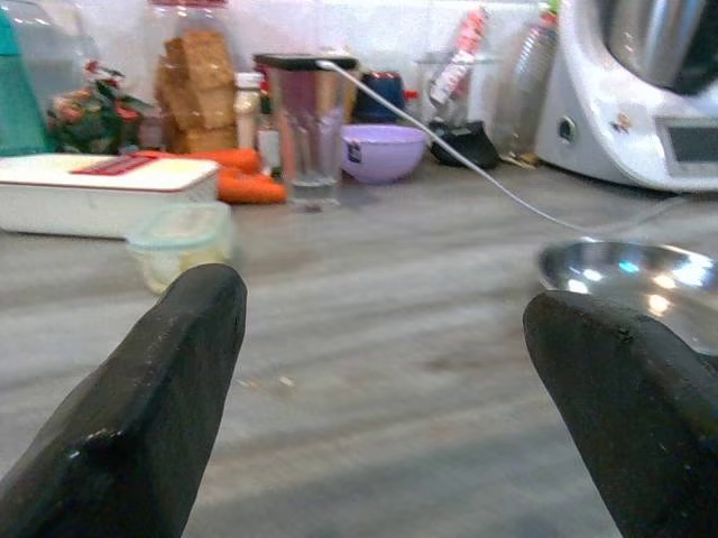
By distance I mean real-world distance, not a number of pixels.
How far do you reckon point (27, 20) is from point (336, 79)? Answer: 19.4 inches
How far do you reckon point (711, 341) is from point (374, 50)? Answer: 24.4 inches
How far do you reckon point (275, 104) is from point (98, 159)? Answer: 7.6 inches
Is point (655, 402) located more distant from the camera compared to point (711, 341)? Answer: Nope
Please report how much more distance separates the camera from point (27, 20) than from point (336, 79). Answer: 7.5 inches
What distance separates point (98, 159) from the camera? Answer: 18.5 inches
